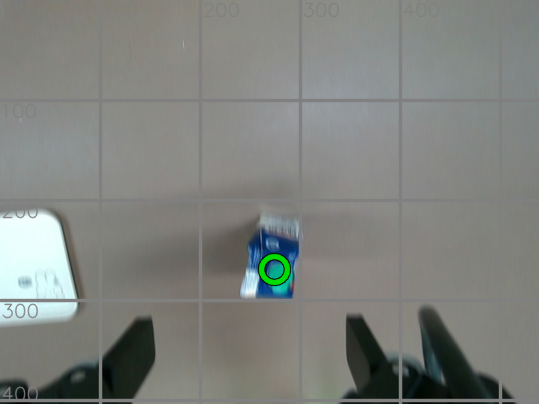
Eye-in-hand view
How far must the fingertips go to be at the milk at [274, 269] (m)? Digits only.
0.244
